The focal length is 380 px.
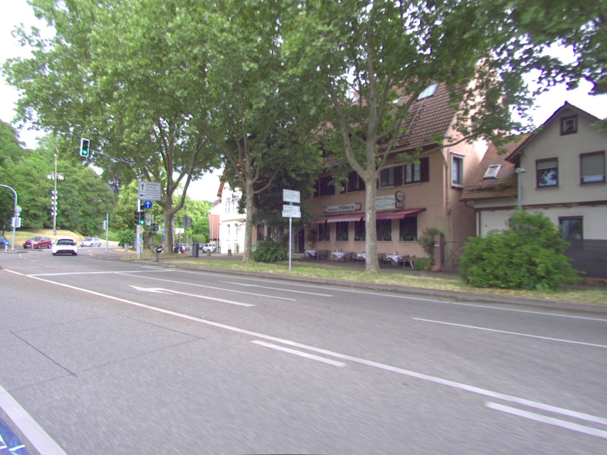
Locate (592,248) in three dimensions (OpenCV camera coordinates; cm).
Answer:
(1104, 79, 1504)

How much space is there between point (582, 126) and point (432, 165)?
6.57 meters

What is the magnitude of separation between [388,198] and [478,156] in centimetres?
609

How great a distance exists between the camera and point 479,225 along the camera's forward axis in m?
19.6

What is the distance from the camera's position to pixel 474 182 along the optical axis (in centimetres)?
2028

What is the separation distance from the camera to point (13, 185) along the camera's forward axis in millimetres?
45521

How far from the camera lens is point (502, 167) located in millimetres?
20030

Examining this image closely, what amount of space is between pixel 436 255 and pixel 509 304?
9.73m

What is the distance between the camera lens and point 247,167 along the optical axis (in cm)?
2066

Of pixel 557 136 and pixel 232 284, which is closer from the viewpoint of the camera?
pixel 232 284

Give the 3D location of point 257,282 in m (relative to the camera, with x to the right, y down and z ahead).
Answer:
(-1.67, 1.92, 13.61)

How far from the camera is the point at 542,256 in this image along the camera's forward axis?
435 inches

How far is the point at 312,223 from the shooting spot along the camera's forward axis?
2503cm

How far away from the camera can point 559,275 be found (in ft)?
37.2

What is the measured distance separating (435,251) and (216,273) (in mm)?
11557

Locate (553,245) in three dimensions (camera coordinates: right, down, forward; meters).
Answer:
(7.89, 0.56, 12.36)

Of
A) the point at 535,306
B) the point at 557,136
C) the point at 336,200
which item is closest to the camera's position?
the point at 535,306

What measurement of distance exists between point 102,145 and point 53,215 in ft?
187

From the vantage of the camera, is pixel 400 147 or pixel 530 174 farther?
pixel 400 147

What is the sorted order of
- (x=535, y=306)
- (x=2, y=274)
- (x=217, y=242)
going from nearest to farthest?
(x=535, y=306) < (x=2, y=274) < (x=217, y=242)

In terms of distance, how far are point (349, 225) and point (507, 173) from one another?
31.5 ft

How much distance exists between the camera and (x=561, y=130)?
1712cm

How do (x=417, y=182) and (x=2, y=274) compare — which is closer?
(x=2, y=274)
